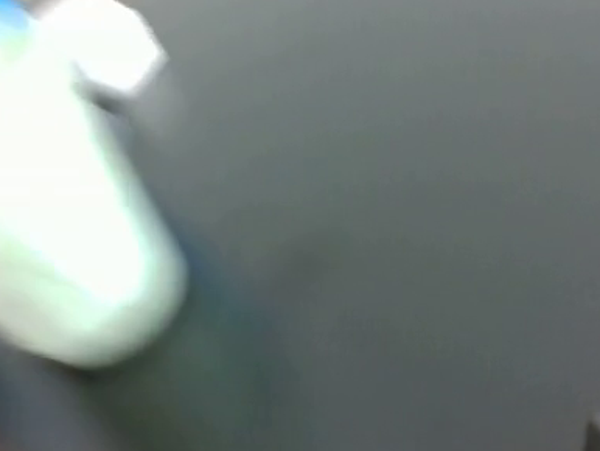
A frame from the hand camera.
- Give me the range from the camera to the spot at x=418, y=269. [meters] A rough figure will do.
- Depth: 0.27 m.
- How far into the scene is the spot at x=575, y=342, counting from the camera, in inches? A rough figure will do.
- 9 in from the camera.
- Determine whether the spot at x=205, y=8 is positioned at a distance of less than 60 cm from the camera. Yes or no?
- yes
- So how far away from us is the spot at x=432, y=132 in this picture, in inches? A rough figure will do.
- Roughly 12 in.
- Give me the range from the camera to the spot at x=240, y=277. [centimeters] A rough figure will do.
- Close to 30 cm.
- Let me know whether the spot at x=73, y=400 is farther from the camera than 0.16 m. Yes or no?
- yes
